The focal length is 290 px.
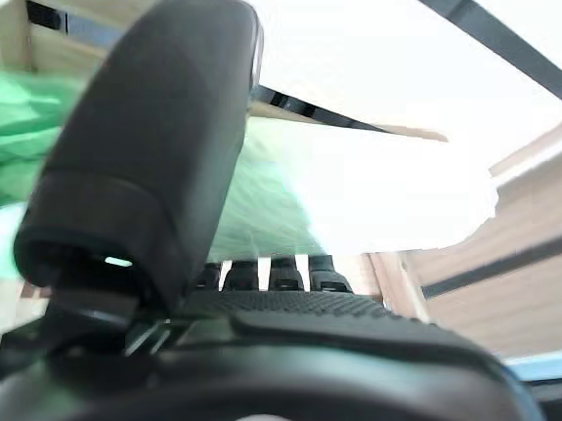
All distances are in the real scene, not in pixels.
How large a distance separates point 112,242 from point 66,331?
1.6 cm

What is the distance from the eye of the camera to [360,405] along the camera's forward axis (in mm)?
44

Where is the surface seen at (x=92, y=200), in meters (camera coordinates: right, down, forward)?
(-0.031, -0.002, 0.046)

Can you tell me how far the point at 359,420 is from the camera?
0.142ft

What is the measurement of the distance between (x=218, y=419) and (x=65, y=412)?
21 mm

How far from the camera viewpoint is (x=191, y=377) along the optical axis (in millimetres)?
43

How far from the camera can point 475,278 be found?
0.818ft

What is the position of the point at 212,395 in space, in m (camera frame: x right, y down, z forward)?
(-0.010, 0.026, 0.042)

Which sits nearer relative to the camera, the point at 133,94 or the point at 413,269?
the point at 133,94

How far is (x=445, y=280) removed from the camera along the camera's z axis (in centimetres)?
26.8

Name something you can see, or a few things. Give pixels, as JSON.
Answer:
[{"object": "cabbage", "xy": [271, 203]}]

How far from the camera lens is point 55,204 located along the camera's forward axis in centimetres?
4.4

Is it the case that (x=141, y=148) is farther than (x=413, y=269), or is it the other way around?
(x=413, y=269)

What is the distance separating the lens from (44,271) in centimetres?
4.8

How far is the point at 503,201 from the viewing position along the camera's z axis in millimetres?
232
